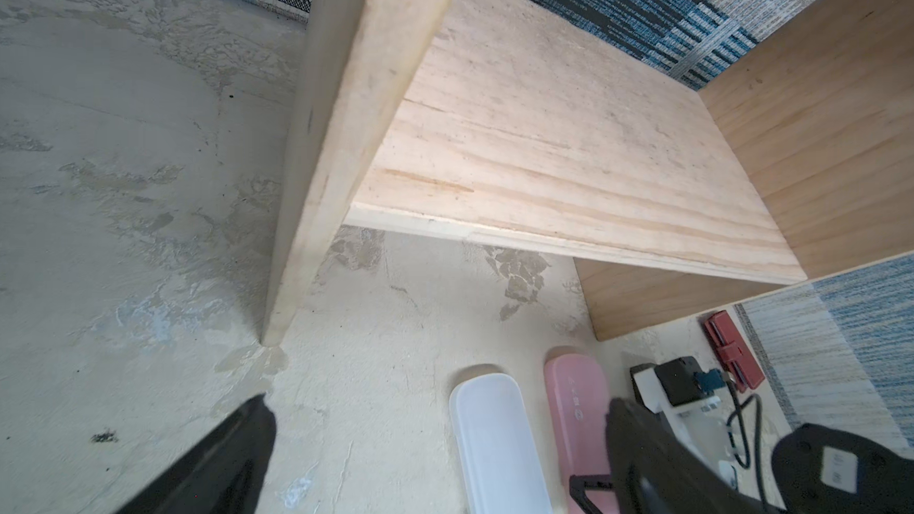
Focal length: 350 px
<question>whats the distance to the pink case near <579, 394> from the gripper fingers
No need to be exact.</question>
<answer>35 cm.</answer>
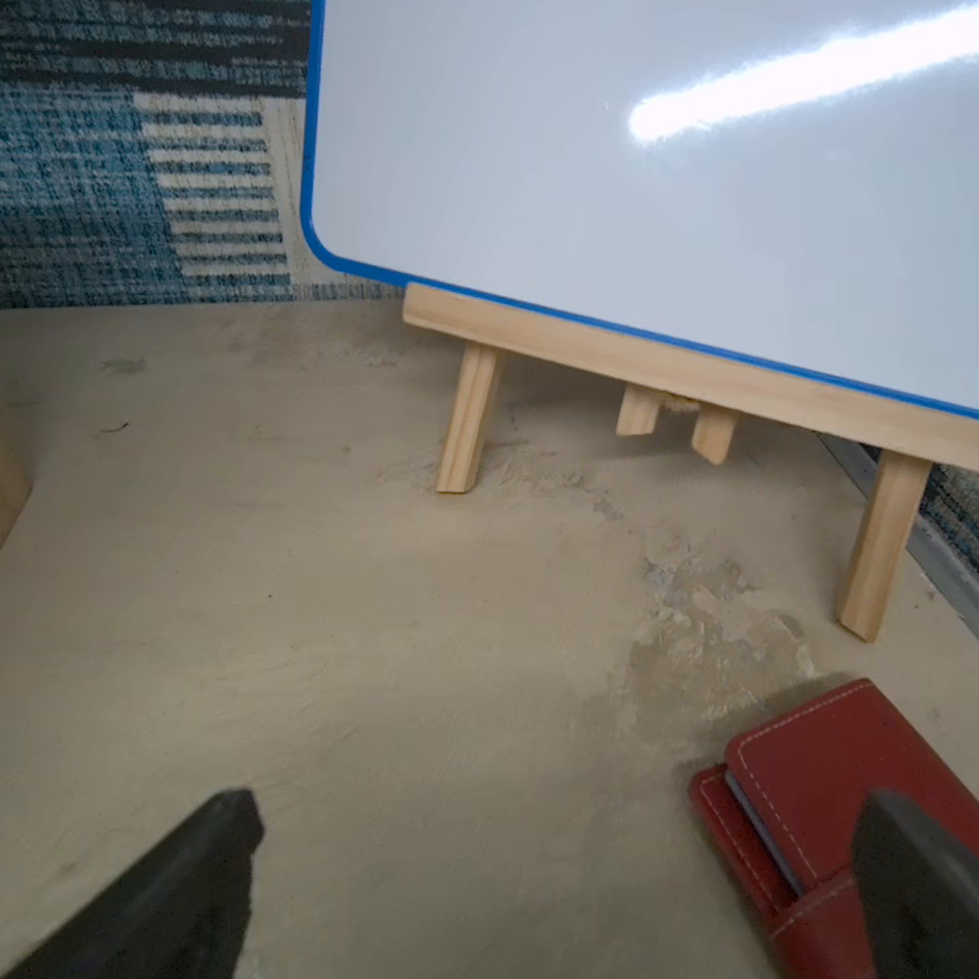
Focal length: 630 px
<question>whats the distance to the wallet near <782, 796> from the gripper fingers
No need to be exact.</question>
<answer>11 cm.</answer>
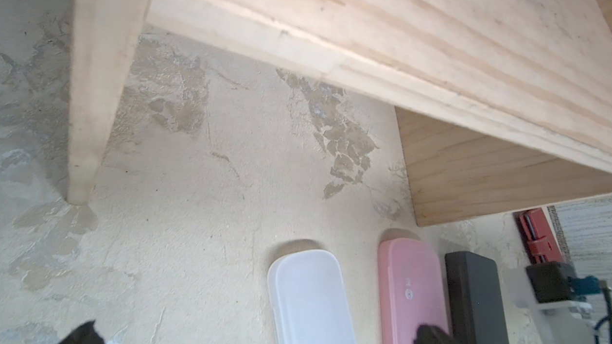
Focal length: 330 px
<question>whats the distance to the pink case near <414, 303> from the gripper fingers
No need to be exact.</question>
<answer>32 cm.</answer>
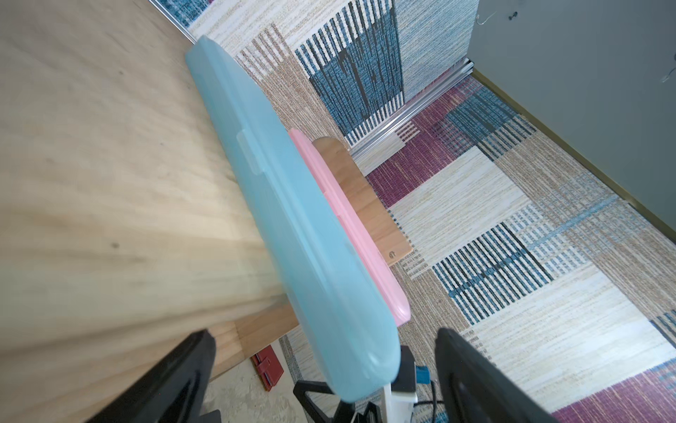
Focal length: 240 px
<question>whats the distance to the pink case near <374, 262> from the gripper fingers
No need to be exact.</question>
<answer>11 cm.</answer>
